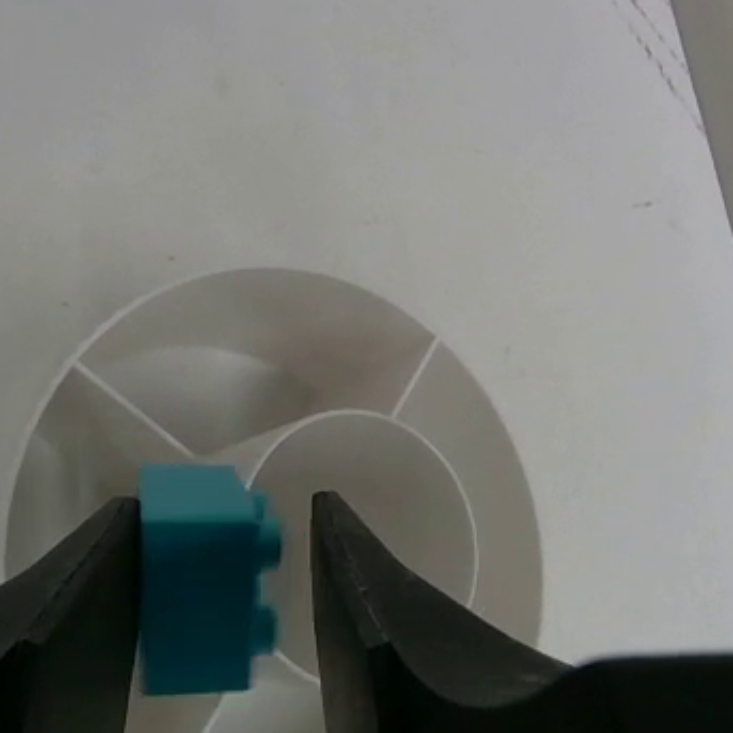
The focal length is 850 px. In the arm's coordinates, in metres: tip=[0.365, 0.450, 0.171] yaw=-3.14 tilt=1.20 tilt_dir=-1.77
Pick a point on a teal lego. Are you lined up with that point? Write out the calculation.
Teal lego: pixel (212, 533)
Going straight down, the gripper lands at: (227, 514)
Offset right in the picture ≈ -0.009 m
Offset up in the picture ≈ -0.006 m
Picture right, in the arm's axes = (cos(yaw), sin(yaw)) = (cos(-3.14), sin(-3.14)) = (-1.000, -0.002)
Picture up, in the arm's axes = (-sin(yaw), cos(yaw)) = (0.002, -1.000)
Move = offset right * picture right + offset up * picture up = -0.009 * (-1.000, -0.002) + (-0.006) * (0.002, -1.000) = (0.009, 0.006) m
Target = tip + move = (0.365, 0.450) + (0.009, 0.006) = (0.374, 0.456) m
Length of the move = sqrt(0.009^2 + 0.006^2) = 0.011 m
Lined up (within 0.02 m)? 0.011 < 0.02, so yes
